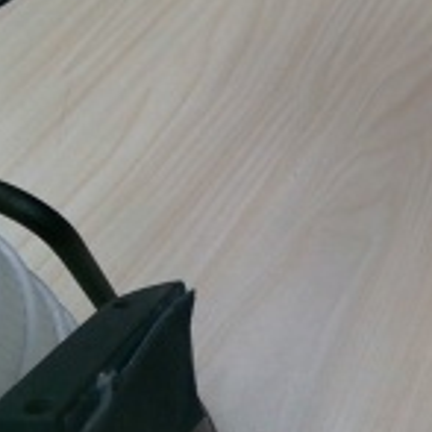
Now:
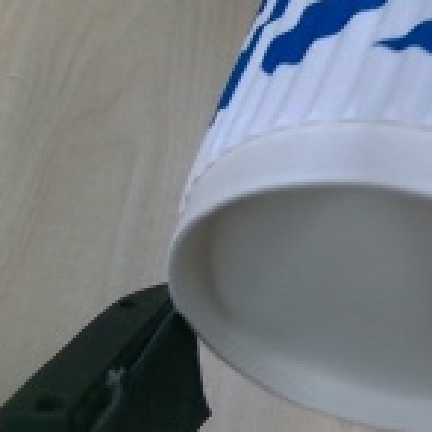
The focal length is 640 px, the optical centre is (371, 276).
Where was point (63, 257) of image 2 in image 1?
[300, 297]
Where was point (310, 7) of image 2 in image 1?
moved
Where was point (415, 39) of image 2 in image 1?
moved
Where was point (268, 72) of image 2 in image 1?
moved
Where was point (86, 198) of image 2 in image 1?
[327, 264]
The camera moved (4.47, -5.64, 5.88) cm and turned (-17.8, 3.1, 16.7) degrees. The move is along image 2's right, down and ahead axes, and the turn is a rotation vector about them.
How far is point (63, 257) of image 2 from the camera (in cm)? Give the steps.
Match in image 1: (300, 297)
Lens distortion: small
Without the rotation = (300, 297) rotated by (17.8, -3.1, -16.7) degrees = (242, 122)
Parallax in x = 242 - 63 = 179 px
Pixels from centre = 242 - 371 = -129 px
Depth = (focal length * move right - pixels from centre * move ahead) / parallax = (640 * 4.47 - (-129) * 5.88) / 179 = (2860.8 - (-758.52)) / 179 = 3619.32 / 179 = 20.2 cm
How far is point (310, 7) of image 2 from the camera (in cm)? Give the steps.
Match in image 1: it moved, so can't triangulate
Estimated depth ~ 7.6 cm
